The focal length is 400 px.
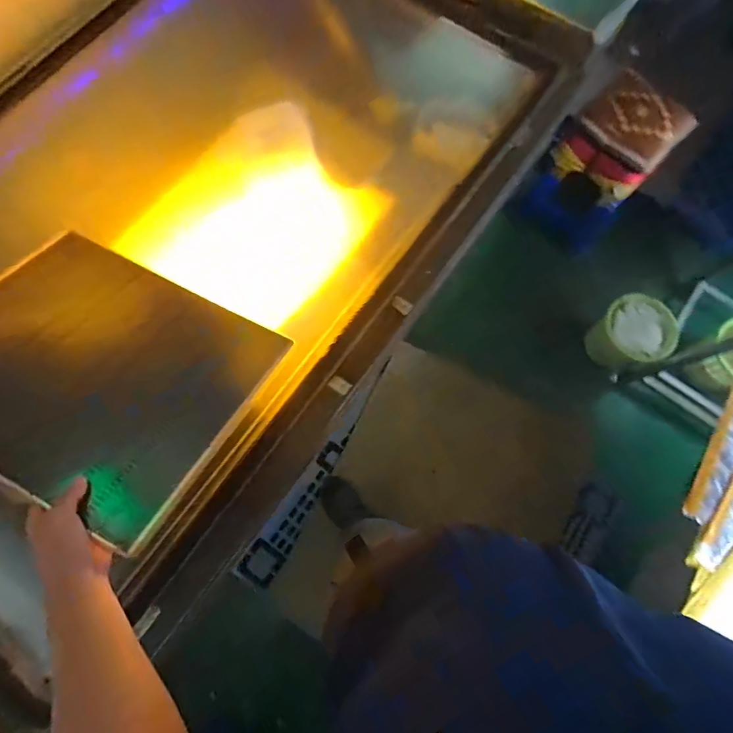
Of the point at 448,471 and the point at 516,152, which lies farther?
the point at 448,471

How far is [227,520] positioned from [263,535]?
13.4cm

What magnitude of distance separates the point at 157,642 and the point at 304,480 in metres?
0.901

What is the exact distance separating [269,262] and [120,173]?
15.16 inches

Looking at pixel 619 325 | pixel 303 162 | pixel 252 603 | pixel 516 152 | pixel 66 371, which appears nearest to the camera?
pixel 66 371

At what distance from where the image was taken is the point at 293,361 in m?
0.628

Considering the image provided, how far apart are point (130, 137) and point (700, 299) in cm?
206.6

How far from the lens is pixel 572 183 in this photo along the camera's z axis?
5.384ft

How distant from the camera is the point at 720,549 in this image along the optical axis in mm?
798

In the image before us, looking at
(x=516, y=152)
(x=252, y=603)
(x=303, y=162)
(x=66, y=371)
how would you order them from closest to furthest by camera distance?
1. (x=66, y=371)
2. (x=516, y=152)
3. (x=303, y=162)
4. (x=252, y=603)

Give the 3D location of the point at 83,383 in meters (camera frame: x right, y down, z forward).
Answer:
(-0.391, 0.024, 0.558)

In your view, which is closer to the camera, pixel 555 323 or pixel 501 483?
pixel 501 483

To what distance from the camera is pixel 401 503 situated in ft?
4.847

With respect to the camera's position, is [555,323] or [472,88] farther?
[555,323]

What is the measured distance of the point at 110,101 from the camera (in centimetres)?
92.4

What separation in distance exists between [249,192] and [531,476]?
4.128 feet

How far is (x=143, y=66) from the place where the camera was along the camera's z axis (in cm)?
93.8

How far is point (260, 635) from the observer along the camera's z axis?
1.271m

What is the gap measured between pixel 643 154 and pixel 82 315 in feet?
5.545

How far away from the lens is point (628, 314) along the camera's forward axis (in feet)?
5.164

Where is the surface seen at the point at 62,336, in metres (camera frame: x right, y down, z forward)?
(-0.421, -0.041, 0.558)

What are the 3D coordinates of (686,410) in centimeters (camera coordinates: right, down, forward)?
(122.2, 17.0, 154.1)

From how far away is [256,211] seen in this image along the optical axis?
41.16 inches
